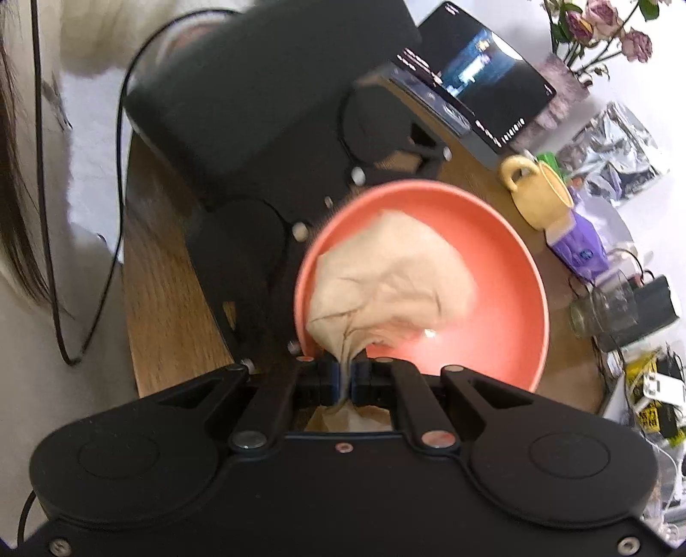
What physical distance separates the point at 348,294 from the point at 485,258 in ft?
0.327

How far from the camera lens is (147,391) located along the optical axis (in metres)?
0.150

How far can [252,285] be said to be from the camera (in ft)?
0.438

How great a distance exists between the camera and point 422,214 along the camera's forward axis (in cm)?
16.5

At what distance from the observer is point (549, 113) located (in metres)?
0.482

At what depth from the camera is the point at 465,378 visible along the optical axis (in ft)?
0.272

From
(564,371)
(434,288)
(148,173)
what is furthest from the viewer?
(564,371)

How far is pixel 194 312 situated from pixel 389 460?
0.555ft

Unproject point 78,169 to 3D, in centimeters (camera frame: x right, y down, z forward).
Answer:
(-100.7, -39.5, 85.4)

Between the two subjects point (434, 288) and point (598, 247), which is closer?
point (434, 288)

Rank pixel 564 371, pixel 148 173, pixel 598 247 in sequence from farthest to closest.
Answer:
pixel 598 247 → pixel 564 371 → pixel 148 173

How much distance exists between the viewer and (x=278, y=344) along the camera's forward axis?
15.5 cm

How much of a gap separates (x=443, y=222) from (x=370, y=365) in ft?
0.318

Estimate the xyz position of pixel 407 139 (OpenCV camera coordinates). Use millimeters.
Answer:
(32, -69, 152)

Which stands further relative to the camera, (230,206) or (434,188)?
(434,188)

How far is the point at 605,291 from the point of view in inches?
13.18

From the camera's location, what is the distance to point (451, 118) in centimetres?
47.0

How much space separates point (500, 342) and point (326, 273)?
11.7 centimetres

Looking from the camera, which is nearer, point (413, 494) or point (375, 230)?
point (413, 494)

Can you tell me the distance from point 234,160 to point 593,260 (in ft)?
1.896

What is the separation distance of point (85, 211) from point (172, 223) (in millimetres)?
1002

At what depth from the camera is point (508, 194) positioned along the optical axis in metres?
0.459

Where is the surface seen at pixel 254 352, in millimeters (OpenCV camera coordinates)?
(-43, 38, 145)
